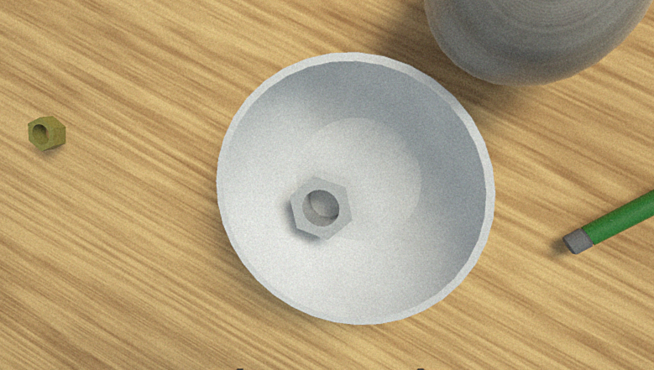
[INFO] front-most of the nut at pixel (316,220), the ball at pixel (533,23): the ball
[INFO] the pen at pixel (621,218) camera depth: 0.170 m
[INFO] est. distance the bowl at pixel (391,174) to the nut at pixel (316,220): 0.039 m
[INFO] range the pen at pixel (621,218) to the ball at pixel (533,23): 0.101 m
